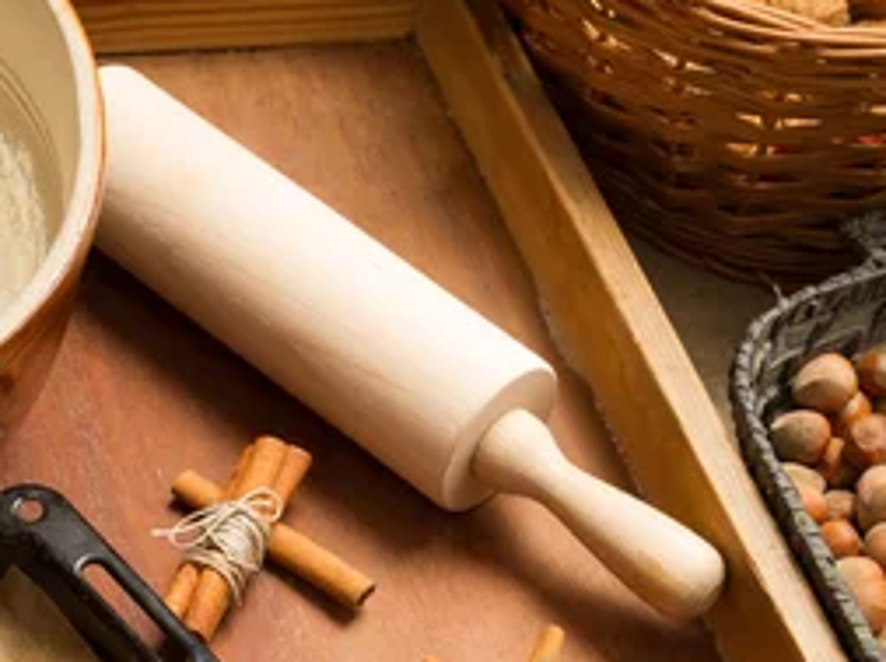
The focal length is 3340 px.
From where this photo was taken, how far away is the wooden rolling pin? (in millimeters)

1067 millimetres

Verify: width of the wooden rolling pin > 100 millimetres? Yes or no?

no

